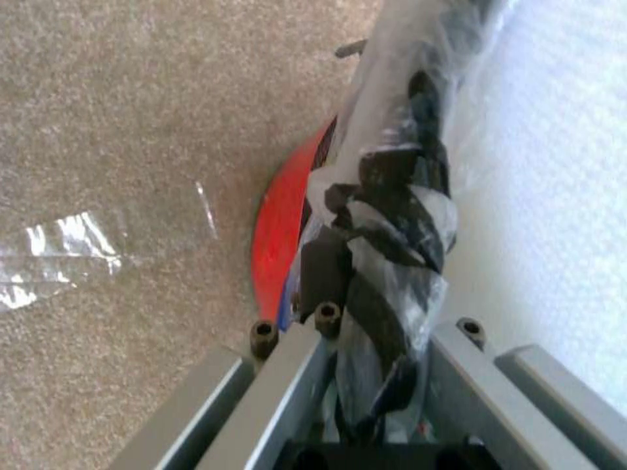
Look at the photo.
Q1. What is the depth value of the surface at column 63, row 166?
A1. The camera is 24.9 centimetres from the surface at column 63, row 166.

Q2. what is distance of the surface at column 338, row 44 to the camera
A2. Estimated at 34.8 centimetres.

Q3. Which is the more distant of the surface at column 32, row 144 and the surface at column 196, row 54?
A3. The surface at column 196, row 54 is further.

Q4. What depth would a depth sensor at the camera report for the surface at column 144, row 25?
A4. 26.8 centimetres.

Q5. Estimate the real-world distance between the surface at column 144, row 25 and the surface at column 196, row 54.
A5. That's roughly 4.3 centimetres.

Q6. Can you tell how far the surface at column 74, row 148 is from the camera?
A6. 25.1 centimetres or so.

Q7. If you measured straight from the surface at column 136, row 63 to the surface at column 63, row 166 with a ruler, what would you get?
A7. They're about 8.5 centimetres apart.

